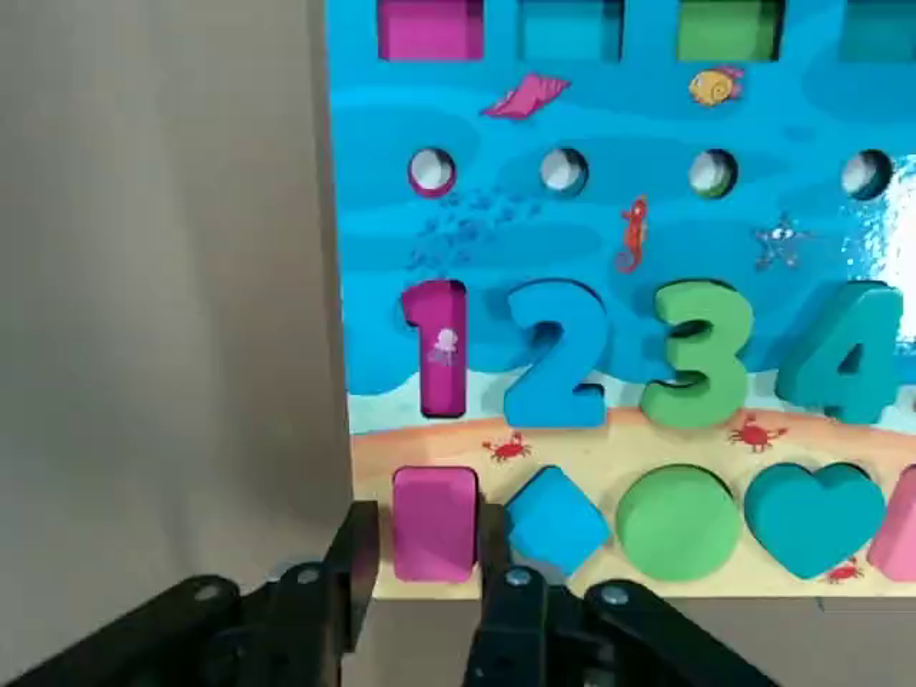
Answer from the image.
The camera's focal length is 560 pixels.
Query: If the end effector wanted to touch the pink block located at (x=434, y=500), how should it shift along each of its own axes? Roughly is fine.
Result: 0cm to the right / 1cm up / 0cm back
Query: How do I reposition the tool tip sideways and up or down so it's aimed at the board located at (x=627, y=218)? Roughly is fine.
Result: 5cm to the right / 9cm up
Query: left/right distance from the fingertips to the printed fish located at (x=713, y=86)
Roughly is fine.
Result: 7cm to the right
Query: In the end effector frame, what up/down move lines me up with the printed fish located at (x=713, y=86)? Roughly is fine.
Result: 12cm up
